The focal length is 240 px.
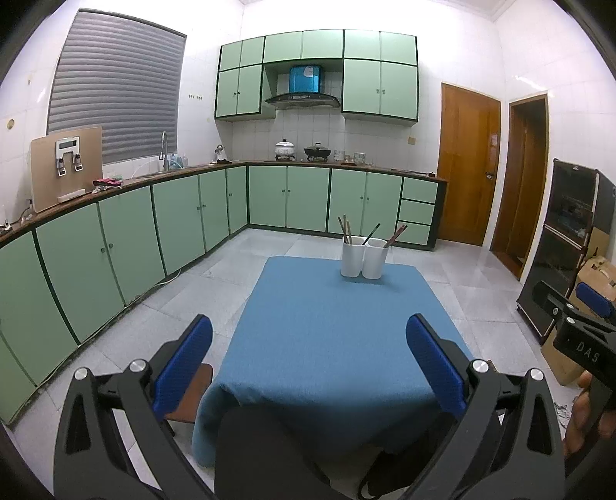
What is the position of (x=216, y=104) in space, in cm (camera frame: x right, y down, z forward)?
(-115.2, -184.4, 235.6)

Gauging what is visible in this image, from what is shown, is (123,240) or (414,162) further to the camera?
(414,162)

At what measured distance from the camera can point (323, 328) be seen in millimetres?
566

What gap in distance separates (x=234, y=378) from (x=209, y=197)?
1.837m

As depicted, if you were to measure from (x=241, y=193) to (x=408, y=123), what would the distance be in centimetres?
202.8

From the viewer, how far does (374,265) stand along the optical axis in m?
0.774

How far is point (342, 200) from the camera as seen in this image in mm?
2411

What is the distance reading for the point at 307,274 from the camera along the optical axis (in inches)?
31.78

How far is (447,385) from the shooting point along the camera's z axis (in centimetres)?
7.2

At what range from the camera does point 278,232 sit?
2678 mm

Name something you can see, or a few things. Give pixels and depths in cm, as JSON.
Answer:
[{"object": "range hood", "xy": [304, 79], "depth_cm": 217.3}]

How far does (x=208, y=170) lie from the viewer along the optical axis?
1833 millimetres

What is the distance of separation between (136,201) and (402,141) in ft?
9.037

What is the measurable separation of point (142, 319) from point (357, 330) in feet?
4.332

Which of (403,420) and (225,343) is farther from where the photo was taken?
(225,343)

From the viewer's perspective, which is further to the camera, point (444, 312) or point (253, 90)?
point (253, 90)

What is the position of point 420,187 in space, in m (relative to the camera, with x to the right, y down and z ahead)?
(1.123, -0.650, 2.143)

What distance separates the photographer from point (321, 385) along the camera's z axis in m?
0.407
